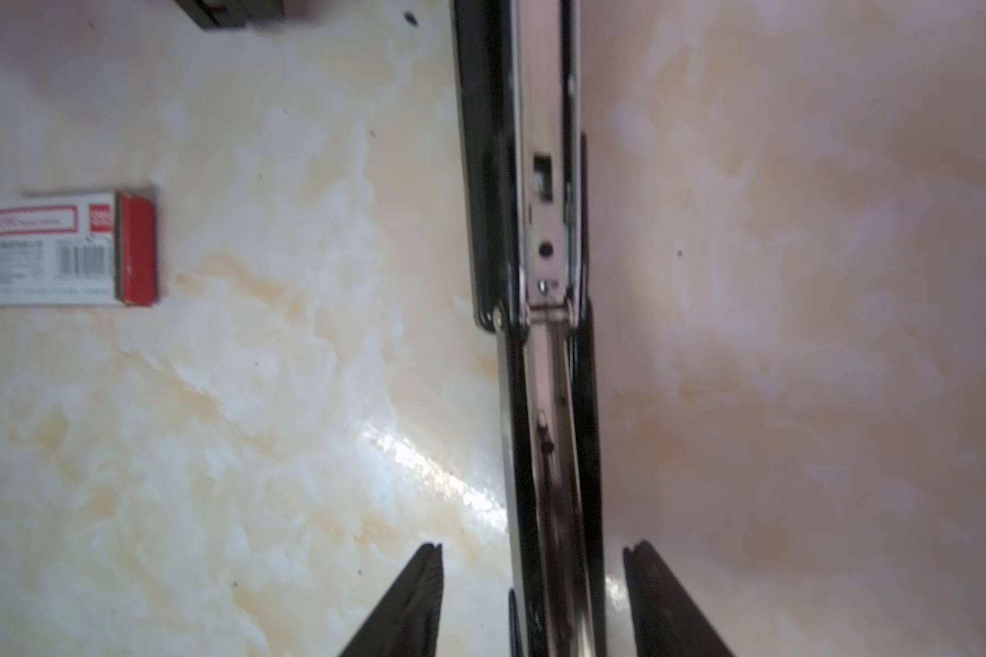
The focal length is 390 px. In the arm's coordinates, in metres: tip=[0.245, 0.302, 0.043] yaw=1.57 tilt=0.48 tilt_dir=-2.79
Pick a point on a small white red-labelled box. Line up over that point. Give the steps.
Small white red-labelled box: pixel (85, 249)
Spot straight below the gripper: (547, 501)
Gap right in the image ≈ -0.174 m
Gap up in the image ≈ 0.084 m
Image right, in the arm's axes = (cos(yaw), sin(yaw)) = (cos(1.57), sin(1.57)) = (0.001, 1.000)
Image up, in the arm's axes = (-sin(yaw), cos(yaw)) = (-1.000, 0.001)
Move = gap right × image right + gap up × image up = -0.174 × (0.001, 1.000) + 0.084 × (-1.000, 0.001) = (-0.084, -0.174) m
Goal = tip + move = (0.245, 0.302) + (-0.084, -0.174) = (0.161, 0.128) m
Distance to move = √((-0.084)² + (-0.174)²) = 0.193 m
Already lined up (within 0.02 m)? 0.193 ≥ 0.02, so no
